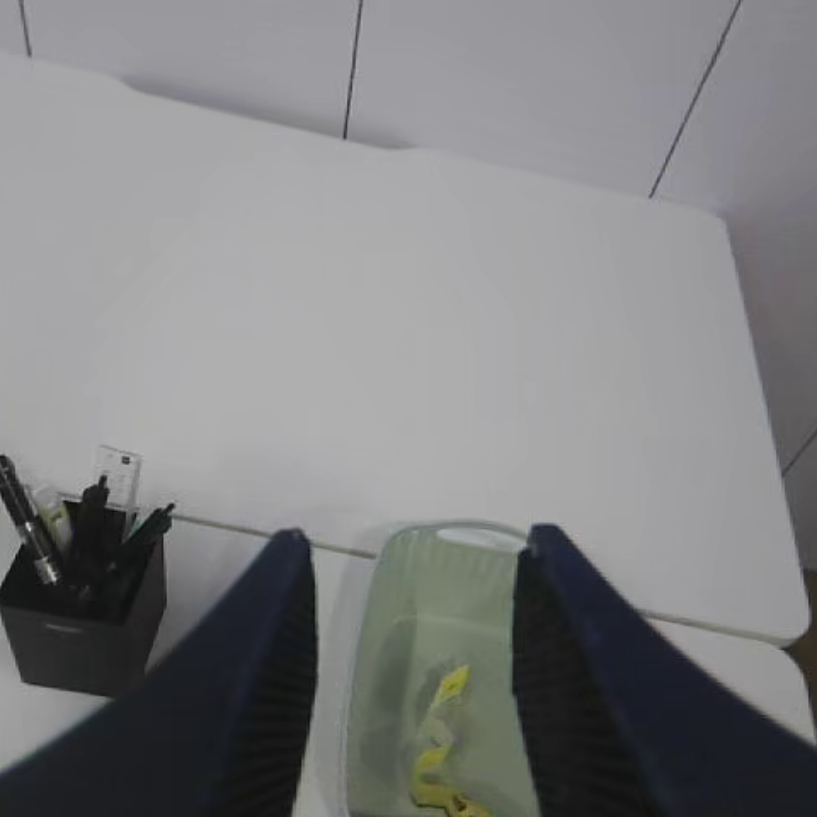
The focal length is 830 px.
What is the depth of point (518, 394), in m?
0.79
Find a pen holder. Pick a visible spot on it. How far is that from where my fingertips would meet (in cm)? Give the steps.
Where the fingertips would meet: at (411, 550), depth ≈ 12.1 cm
Pen holder: at (67, 645), depth ≈ 50.3 cm
Forward = object depth - fingertip depth = 50.3 - 12.1 = 38.2 cm
Right of the fingertips ≈ -20.9 cm
Down from the fingertips ≈ 13.6 cm
Total distance = √(forward² + right² + down²) = √(38.2² + (-20.9)² + 13.6²) = 45.6 cm
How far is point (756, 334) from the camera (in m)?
1.18
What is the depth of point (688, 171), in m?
1.02
